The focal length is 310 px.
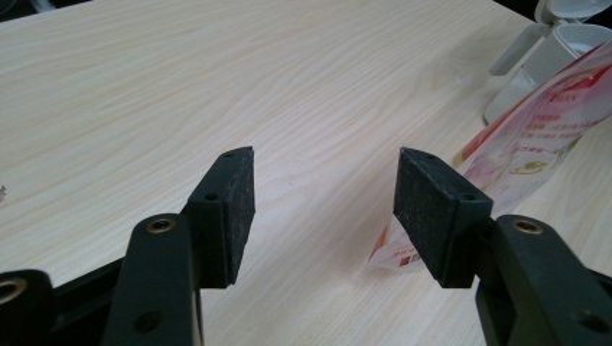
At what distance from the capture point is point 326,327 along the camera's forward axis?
8.09 inches

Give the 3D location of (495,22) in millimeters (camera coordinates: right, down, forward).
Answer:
(297, -237, 487)

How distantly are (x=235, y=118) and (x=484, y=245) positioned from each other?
0.842ft

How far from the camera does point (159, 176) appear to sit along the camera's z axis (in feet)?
0.825

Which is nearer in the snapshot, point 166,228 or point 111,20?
point 166,228

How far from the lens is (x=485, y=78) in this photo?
1.293ft

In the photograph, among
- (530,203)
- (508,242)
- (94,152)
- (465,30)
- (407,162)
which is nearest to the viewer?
(508,242)

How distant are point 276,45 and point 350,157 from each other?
17.7 cm

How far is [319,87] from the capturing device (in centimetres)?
34.0

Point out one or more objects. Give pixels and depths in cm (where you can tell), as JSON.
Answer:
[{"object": "pouch", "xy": [533, 136]}, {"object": "white container", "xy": [554, 49], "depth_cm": 26.2}]

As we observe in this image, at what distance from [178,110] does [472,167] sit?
26.1 cm

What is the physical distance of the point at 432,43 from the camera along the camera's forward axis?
42.4cm

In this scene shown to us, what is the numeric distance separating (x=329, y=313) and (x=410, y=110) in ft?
0.753

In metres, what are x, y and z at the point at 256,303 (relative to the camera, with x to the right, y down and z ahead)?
(-0.033, 0.087, 0.208)

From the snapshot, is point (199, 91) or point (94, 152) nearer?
point (94, 152)

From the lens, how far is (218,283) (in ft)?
0.267

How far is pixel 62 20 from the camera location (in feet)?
1.132

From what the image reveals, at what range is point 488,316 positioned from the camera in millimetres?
70
